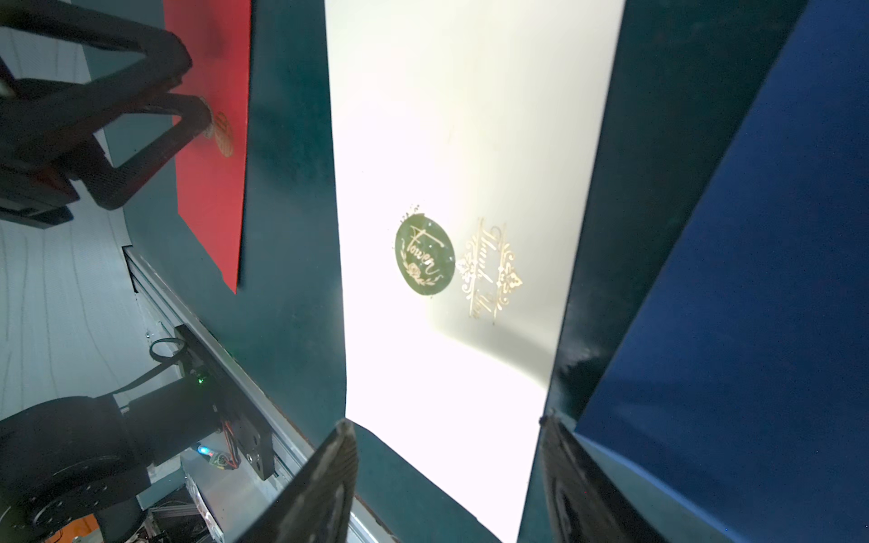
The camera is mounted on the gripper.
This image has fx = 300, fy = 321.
Input: To fix the centring error on the red envelope, should the camera be rotated right or left?
Output: left
Input: Wiping the photo from its left edge toward its right edge, which gets reached sooner, the round dark-green seal or the red envelope?
Output: the red envelope
Input: Would an on-camera flash light the round dark-green seal more strongly than the red envelope?
Output: yes
Input: Would the red envelope need a longer hook than the round dark-green seal to pull it in to the camera?
Output: yes
Input: Measuring distance in pixels from the image's bottom edge, which of the round dark-green seal or the red envelope is closer?
Output: the round dark-green seal
